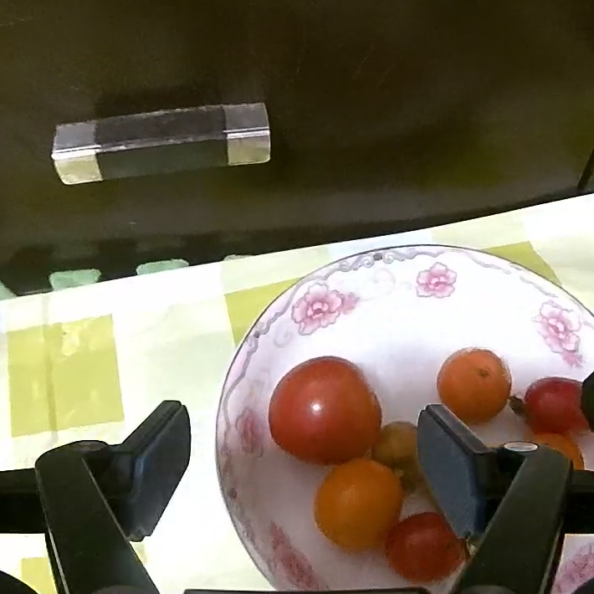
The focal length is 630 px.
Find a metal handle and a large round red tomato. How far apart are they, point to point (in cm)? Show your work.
Metal handle: pixel (218, 135), depth ≈ 24.8 cm
Large round red tomato: pixel (325, 407), depth ≈ 23.1 cm
Offset across the image ≈ 11.4 cm
Depth offset = 24.8 - 23.1 = 1.7 cm
Distance = √(offset across the image² + depth offset²) = √(11.4² + 1.7²) = 11.5 cm
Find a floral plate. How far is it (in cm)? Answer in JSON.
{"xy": [395, 309], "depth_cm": 29.3}
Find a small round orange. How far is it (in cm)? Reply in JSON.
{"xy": [358, 502], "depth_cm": 21.9}
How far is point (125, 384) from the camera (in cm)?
27.7
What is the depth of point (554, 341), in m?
0.28
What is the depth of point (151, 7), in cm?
21.5
